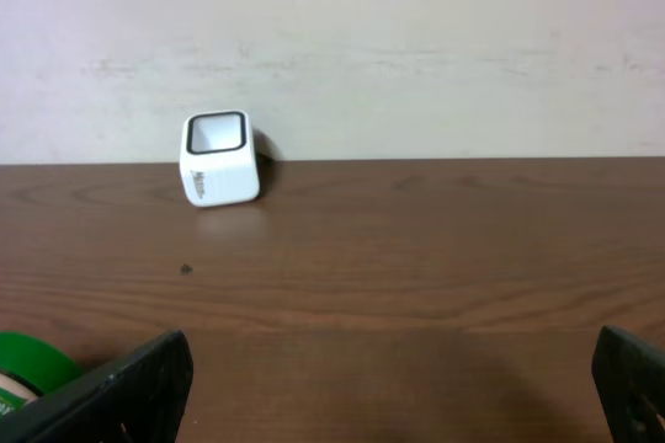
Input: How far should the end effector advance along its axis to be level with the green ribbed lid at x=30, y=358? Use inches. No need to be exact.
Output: 4
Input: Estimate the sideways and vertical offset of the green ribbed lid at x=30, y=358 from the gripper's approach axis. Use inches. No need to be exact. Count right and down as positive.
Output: [-8, 4]
